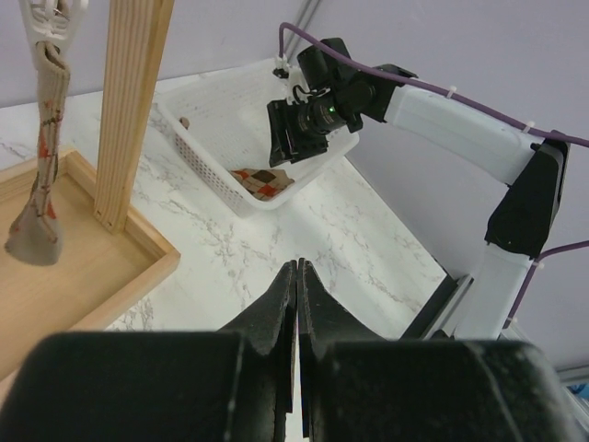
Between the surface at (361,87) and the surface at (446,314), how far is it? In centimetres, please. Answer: 53 centimeters
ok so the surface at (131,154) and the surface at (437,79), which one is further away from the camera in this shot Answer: The surface at (437,79)
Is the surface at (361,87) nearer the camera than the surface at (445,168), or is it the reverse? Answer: The surface at (361,87)
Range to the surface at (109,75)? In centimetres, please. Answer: 33 centimeters
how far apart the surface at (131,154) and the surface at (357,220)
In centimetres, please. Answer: 51 centimeters
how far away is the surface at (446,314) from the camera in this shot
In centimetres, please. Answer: 77 centimeters
